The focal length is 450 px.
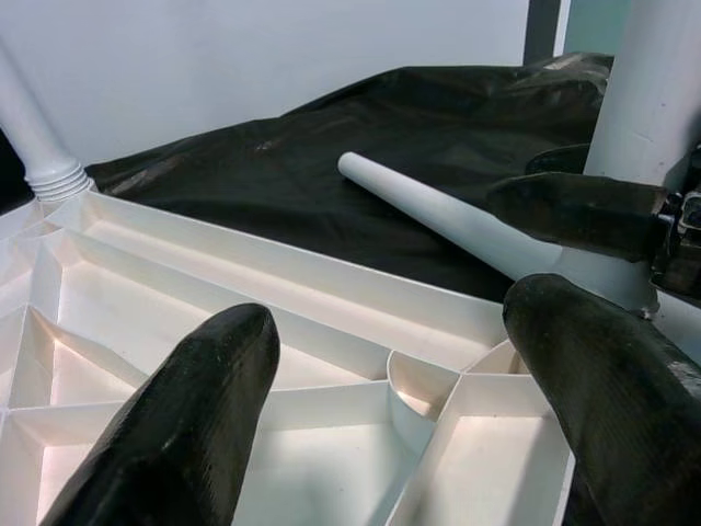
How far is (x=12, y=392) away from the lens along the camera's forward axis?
0.231 meters

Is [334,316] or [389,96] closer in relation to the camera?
[334,316]

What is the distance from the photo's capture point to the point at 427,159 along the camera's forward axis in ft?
1.448

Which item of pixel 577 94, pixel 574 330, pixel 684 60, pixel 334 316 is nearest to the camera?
pixel 574 330

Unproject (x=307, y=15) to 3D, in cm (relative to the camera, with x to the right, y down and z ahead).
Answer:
(-6.1, -31.8, 55.9)

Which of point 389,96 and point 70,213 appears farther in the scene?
point 389,96

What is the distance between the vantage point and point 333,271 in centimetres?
27.0

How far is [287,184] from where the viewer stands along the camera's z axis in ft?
1.381

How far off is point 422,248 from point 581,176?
0.168 meters

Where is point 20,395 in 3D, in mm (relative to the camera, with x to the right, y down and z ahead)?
(-176, 67, 232)

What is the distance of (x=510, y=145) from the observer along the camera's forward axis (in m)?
0.451

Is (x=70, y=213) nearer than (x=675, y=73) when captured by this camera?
No

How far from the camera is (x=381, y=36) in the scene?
0.614 m

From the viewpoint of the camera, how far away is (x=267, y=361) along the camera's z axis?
9.3cm

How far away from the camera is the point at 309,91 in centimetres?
60.3

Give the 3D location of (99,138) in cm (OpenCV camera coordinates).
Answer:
(-29.9, -15.0, 51.5)

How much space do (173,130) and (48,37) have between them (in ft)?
0.484

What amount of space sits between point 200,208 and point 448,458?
30.4cm

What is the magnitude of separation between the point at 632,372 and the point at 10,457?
0.251 meters

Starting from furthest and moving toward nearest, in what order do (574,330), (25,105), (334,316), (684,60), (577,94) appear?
(577,94), (25,105), (334,316), (684,60), (574,330)

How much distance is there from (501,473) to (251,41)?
0.549 metres

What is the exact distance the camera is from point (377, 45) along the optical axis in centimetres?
61.7

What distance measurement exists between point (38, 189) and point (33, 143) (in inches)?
1.43
